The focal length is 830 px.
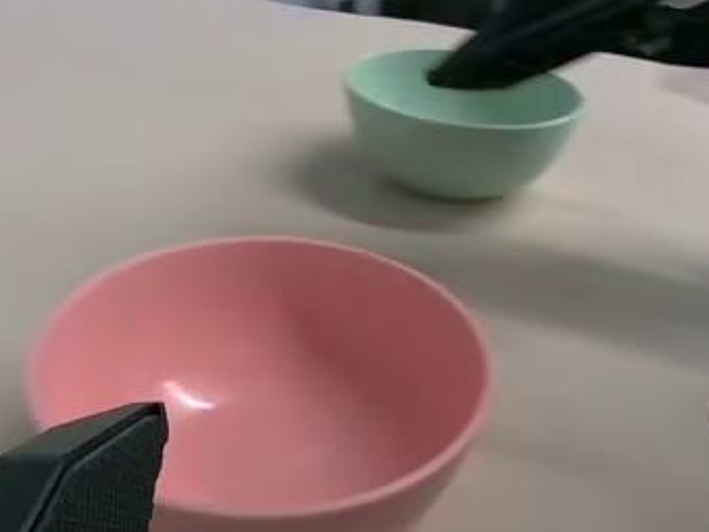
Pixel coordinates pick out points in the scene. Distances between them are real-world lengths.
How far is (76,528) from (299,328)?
0.225 m

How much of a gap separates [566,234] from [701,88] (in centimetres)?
32.0

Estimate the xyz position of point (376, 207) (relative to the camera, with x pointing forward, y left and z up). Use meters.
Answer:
(0.442, -0.012, 0.030)

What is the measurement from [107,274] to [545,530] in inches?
6.40

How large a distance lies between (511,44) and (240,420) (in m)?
0.181

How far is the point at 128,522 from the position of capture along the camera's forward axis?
8.6cm

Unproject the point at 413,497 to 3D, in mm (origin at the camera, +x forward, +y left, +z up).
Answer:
(204, -15, -59)

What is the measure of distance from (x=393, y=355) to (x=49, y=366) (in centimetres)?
11.1

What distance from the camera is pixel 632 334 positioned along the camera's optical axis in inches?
13.95

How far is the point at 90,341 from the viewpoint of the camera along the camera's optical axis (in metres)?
0.260

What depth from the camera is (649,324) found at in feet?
1.193

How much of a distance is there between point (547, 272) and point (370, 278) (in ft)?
0.453

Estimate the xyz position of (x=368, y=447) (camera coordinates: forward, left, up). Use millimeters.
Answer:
(270, -5, -61)

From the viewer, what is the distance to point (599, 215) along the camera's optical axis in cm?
45.2

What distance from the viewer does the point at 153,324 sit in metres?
0.282

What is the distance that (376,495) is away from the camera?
192 millimetres

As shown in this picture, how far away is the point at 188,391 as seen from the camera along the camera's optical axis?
28.7 centimetres

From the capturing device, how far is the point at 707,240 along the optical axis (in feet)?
1.431
